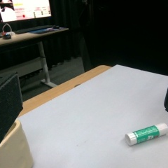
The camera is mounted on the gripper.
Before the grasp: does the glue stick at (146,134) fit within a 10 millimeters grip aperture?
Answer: No
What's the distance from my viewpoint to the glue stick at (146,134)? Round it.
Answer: Approximately 33 centimeters
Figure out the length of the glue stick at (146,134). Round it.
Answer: Approximately 10 centimeters
